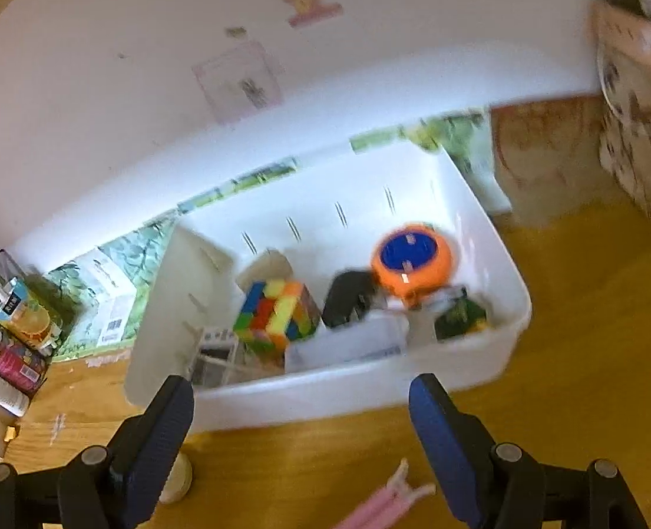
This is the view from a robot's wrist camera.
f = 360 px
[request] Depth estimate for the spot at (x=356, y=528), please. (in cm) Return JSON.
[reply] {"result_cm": 20.5}
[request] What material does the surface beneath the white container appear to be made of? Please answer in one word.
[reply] Wood
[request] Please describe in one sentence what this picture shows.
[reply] A white bin holding a colourful puzzle cube, a round orange and blue object and other small items rests on a brown surface against a pale wall, with two dark gripper fingers in the foreground.
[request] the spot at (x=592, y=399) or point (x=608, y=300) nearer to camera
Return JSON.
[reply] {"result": "spot at (x=592, y=399)"}
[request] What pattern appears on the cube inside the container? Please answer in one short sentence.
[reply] The cube has a grid of small squares in several colours, including red, yellow, blue and green.
